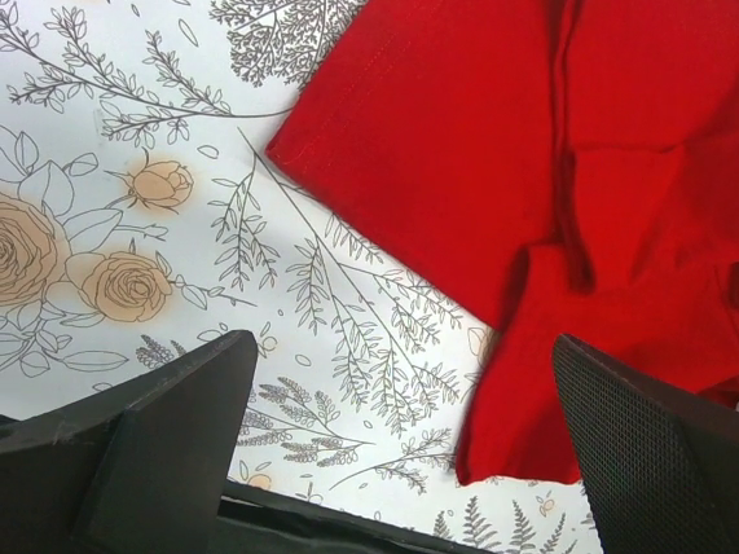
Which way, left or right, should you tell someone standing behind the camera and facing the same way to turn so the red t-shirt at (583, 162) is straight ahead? Right.
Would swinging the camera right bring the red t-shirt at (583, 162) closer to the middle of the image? Yes.
